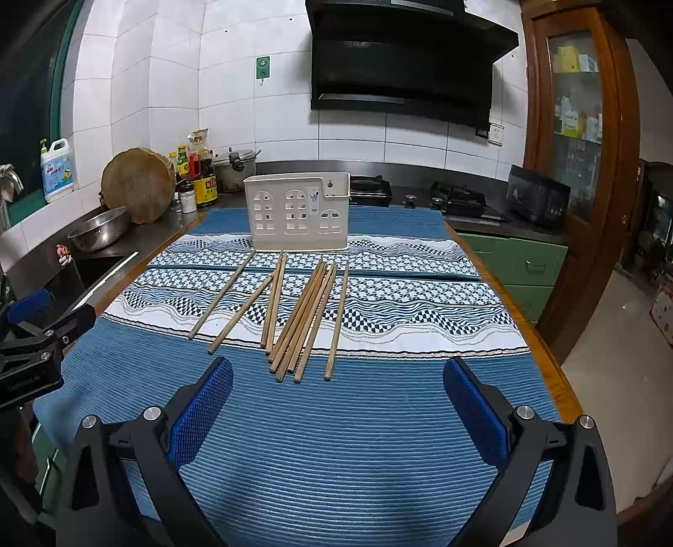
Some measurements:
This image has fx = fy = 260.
width (the white utensil holder at (295, 211)): 18.8 cm.
